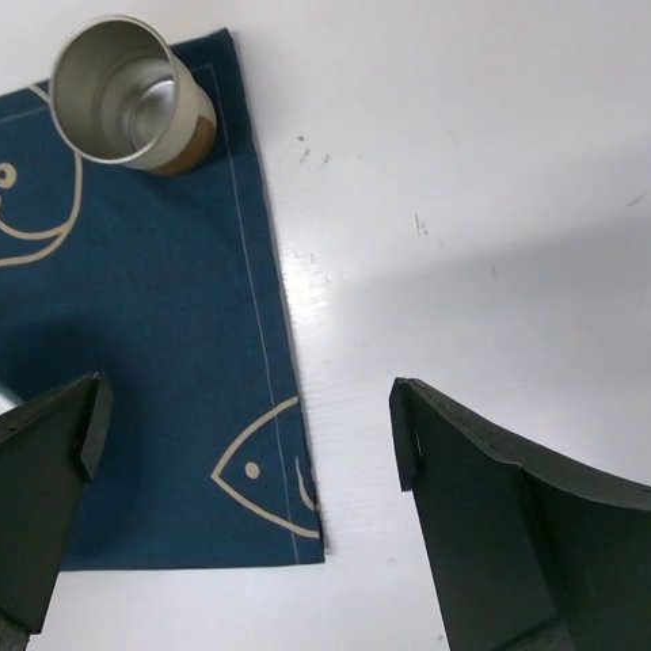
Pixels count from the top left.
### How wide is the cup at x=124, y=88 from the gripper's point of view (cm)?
Best guess: 9.8 cm.

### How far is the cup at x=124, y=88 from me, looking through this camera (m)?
About 0.341 m from the camera.

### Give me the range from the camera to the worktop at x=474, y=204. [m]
0.326 m or so.

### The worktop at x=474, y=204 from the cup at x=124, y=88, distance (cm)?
About 23.3 cm.

